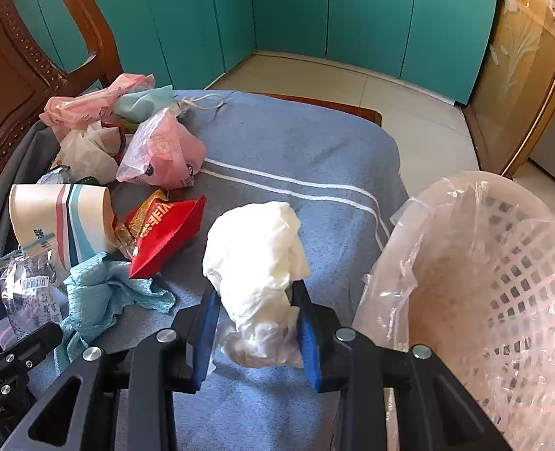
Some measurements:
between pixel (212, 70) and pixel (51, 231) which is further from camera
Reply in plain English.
Pixel (212, 70) lies farther out.
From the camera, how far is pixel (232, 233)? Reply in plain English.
Roughly 4.4 in from the viewpoint.
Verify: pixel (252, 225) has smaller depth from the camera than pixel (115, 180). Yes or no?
Yes
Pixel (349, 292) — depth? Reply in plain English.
About 6.0 in from the camera.
